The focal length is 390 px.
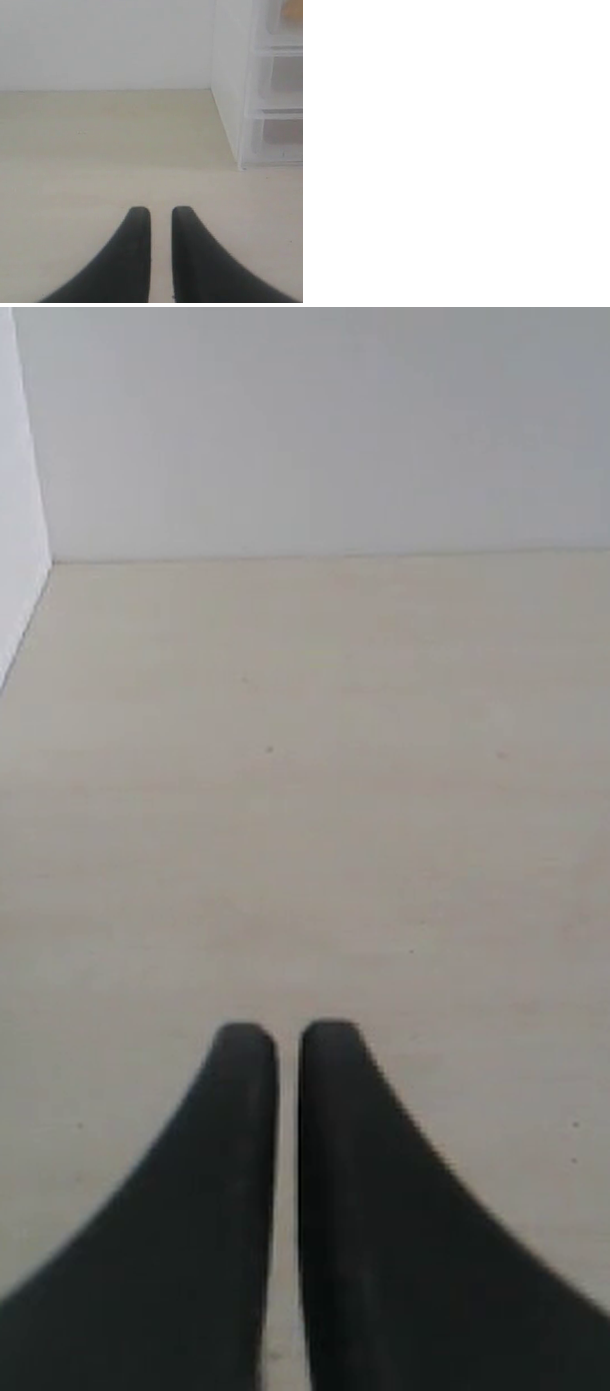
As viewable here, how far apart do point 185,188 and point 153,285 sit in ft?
0.44

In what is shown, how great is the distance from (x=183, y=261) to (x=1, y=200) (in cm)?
38.1

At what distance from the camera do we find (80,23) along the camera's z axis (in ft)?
2.01

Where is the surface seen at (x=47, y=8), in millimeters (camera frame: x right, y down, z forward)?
(-157, -217, 601)

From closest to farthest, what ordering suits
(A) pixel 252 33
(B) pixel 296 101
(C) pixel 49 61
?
1. (A) pixel 252 33
2. (B) pixel 296 101
3. (C) pixel 49 61

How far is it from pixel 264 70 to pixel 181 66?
0.25m

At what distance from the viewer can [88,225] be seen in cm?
39.4

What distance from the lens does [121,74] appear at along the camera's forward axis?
0.66 m

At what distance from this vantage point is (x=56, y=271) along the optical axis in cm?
34.8

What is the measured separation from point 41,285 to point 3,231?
0.278ft

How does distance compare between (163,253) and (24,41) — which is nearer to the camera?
(163,253)

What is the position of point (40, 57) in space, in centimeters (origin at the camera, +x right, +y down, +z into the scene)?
(-17.8, -15.2, 64.3)

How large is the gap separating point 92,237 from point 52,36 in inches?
14.68

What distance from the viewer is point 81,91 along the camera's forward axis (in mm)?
677

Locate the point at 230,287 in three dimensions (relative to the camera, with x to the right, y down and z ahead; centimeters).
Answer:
(1.4, 2.5, 7.2)

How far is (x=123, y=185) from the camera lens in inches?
17.66

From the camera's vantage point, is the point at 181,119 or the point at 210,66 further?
the point at 210,66

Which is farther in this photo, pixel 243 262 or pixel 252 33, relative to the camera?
pixel 252 33

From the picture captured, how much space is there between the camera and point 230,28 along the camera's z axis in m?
0.49

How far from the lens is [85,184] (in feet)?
1.49

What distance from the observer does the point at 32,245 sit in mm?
374

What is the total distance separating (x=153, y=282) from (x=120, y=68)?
0.41 m

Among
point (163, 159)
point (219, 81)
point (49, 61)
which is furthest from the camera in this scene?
point (49, 61)
